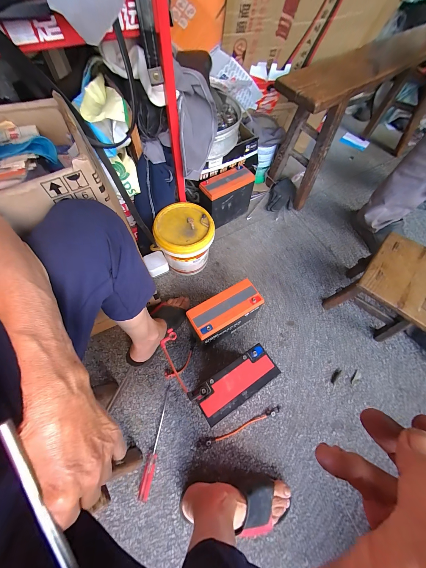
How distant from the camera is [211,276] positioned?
0.75 meters

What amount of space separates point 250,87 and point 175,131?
0.41 metres

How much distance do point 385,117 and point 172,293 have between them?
5.138ft

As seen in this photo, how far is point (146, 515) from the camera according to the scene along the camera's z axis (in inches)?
18.95

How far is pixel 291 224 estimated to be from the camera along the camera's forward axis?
88.1 cm

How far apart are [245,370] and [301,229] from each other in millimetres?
632

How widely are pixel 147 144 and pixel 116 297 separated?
0.40 meters

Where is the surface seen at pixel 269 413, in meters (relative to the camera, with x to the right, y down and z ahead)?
(0.146, 0.335, 0.571)

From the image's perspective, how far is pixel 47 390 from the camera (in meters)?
0.20

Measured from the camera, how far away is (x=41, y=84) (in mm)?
367

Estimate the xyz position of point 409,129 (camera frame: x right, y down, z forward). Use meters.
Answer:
(0.971, -0.765, 1.094)

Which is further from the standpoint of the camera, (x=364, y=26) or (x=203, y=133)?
(x=364, y=26)

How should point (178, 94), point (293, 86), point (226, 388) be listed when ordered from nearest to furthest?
1. point (226, 388)
2. point (178, 94)
3. point (293, 86)

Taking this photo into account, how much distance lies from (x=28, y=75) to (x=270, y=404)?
2.707 ft

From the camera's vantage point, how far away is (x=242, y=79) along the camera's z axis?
71.3cm

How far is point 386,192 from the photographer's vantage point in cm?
71.6

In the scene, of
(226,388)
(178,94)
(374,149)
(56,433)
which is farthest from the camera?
(374,149)

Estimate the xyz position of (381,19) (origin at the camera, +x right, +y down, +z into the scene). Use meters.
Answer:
(0.516, -0.812, 0.679)

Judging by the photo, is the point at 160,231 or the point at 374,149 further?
the point at 374,149

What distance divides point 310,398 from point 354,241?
0.61m

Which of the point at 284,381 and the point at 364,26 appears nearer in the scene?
the point at 284,381

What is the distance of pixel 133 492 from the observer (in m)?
0.50

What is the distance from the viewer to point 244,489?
45.3 centimetres
